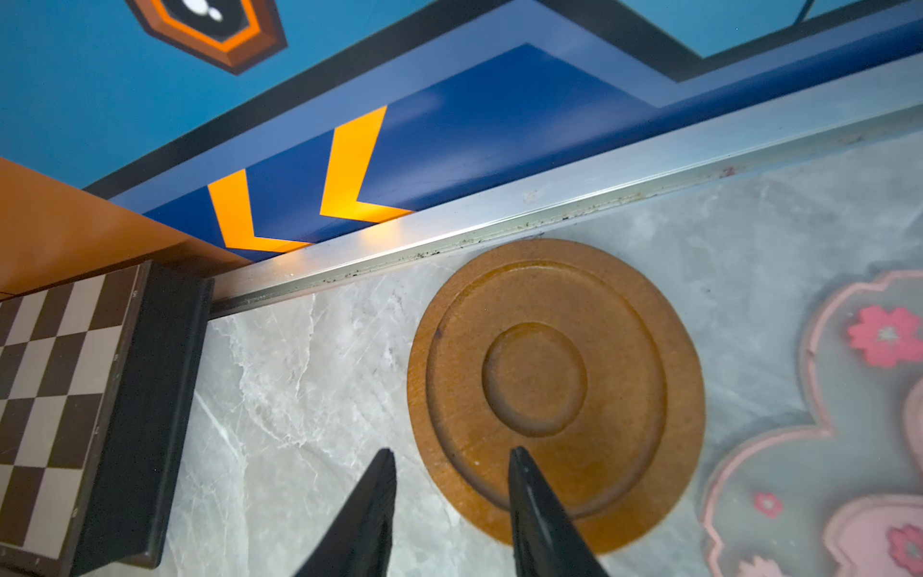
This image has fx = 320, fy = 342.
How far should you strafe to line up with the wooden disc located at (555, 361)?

4.3 cm to the right.

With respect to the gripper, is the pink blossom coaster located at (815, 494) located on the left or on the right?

Right.

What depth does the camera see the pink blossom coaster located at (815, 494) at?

9.7 cm.

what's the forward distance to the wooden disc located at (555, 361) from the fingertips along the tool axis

3.9 cm.

